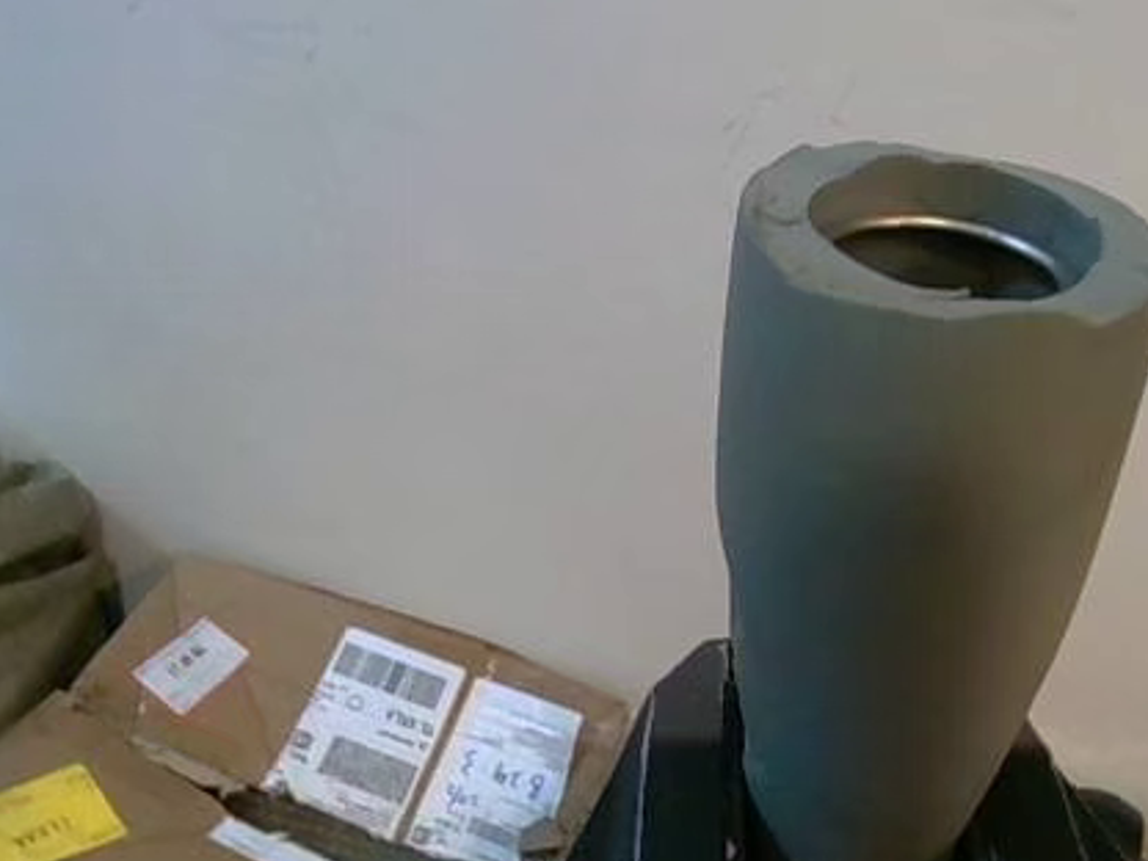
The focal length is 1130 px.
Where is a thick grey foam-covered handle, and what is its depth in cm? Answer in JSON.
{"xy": [923, 440], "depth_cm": 5.6}
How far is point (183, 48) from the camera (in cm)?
59.6
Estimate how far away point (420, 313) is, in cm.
65.4
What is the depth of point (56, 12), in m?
0.606
